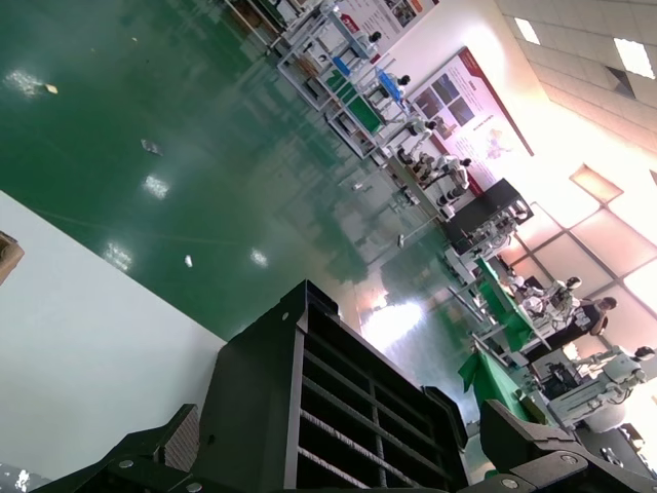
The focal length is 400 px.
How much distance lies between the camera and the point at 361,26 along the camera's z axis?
6936mm

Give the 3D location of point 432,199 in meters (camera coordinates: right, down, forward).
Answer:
(1.302, -0.549, 4.913)

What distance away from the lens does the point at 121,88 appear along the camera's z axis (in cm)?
222.0

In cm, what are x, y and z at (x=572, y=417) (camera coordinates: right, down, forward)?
(304.3, 213.1, 492.0)

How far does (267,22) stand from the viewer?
6.029 meters

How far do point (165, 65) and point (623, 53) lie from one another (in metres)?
5.736

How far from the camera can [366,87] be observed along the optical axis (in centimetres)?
671.9

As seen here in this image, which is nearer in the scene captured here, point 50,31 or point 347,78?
point 50,31

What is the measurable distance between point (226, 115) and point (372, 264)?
181.9cm

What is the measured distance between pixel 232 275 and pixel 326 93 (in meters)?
5.525

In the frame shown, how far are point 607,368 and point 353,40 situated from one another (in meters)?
5.851

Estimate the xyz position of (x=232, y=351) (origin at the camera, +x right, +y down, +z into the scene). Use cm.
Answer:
(-11.3, 13.0, 48.9)

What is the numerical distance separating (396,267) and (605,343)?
4.870 meters

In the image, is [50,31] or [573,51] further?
[573,51]

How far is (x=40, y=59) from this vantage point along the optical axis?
1830 millimetres

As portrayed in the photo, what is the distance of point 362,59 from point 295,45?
3.691 ft

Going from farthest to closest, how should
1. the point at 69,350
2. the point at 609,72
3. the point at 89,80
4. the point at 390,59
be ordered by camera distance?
the point at 390,59
the point at 609,72
the point at 89,80
the point at 69,350

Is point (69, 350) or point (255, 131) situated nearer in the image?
point (69, 350)

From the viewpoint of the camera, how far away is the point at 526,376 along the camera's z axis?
228.45 inches

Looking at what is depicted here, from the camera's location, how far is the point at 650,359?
515.2 centimetres

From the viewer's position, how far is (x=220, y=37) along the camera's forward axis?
15.033 ft

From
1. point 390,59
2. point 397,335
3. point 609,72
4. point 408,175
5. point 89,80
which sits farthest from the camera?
point 390,59

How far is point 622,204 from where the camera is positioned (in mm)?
7531
